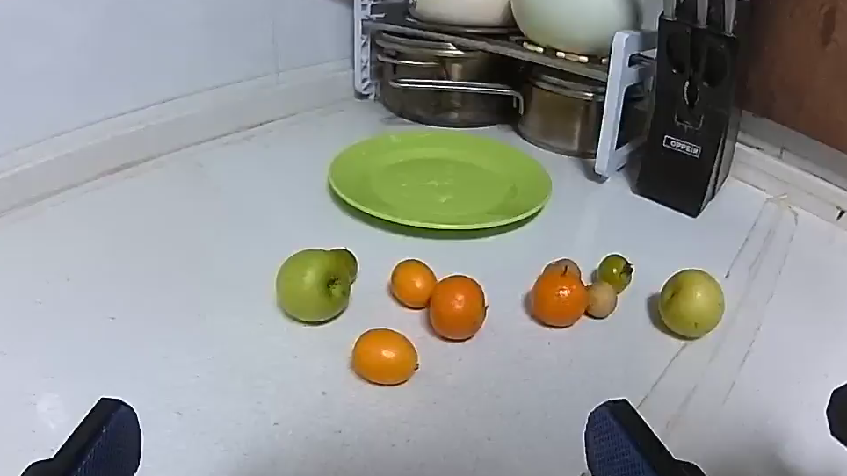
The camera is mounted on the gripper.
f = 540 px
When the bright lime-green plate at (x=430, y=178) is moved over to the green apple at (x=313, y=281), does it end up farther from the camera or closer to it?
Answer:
Closer
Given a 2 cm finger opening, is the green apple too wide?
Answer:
Yes
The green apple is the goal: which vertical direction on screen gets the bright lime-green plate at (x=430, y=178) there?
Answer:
Down
